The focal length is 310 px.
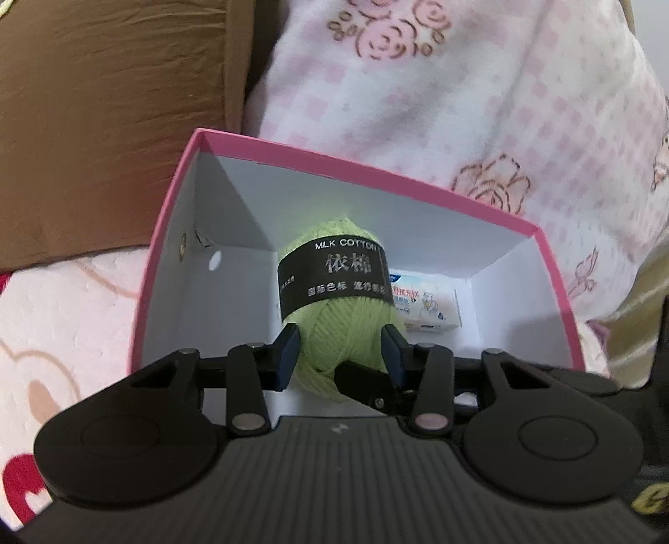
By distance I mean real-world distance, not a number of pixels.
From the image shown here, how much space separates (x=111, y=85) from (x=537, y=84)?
0.282 metres

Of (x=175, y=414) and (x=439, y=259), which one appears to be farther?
(x=439, y=259)

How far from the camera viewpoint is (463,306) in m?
0.305

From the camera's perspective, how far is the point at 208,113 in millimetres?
156

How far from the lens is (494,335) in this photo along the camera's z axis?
10.95 inches

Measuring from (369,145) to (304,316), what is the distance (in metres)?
0.119

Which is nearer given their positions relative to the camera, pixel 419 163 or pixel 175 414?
pixel 175 414

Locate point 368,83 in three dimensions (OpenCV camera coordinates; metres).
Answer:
(0.020, -0.109, 0.173)

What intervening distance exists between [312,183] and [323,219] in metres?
0.036

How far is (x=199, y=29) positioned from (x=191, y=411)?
171mm

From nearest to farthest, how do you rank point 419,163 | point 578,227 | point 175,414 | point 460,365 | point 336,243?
point 175,414
point 460,365
point 336,243
point 419,163
point 578,227

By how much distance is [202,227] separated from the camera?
20.6 centimetres

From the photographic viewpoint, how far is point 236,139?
0.147 m

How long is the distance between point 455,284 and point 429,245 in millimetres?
86

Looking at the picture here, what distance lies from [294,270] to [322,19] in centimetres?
15.9

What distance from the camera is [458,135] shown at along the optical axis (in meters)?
0.202

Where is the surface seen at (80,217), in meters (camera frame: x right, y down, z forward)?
(-0.167, -0.027, 0.151)

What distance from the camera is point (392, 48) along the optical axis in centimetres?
15.6

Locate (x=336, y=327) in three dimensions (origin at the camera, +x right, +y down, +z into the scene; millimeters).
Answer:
(-1, 37, 165)

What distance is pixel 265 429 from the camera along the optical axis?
0.061m

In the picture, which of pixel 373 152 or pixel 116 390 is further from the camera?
pixel 373 152

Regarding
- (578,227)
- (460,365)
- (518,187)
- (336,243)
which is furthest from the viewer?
(578,227)

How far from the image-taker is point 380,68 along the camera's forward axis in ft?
0.542
